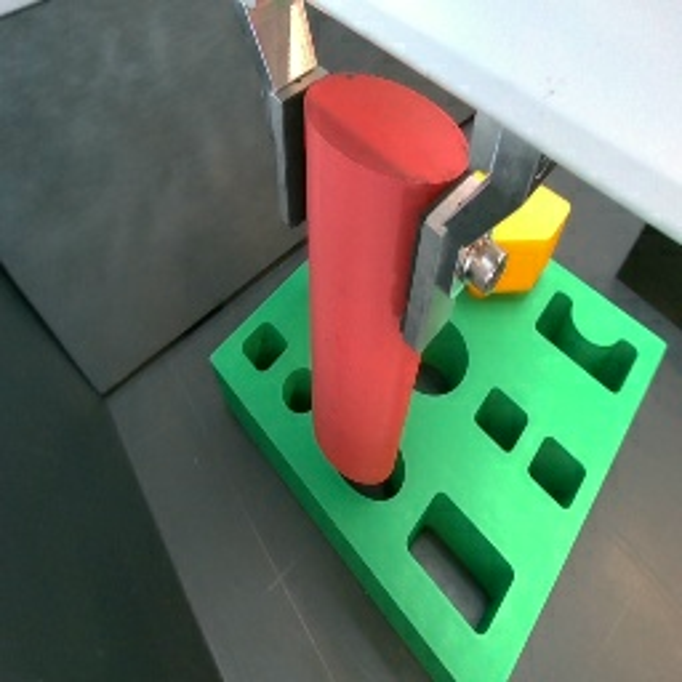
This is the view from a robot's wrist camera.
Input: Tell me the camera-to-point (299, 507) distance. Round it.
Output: Around 12 inches.
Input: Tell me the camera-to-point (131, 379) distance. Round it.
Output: Around 14 inches.
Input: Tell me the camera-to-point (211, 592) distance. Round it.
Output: Around 11 inches.
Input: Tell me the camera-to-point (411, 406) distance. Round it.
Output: Around 11 inches.
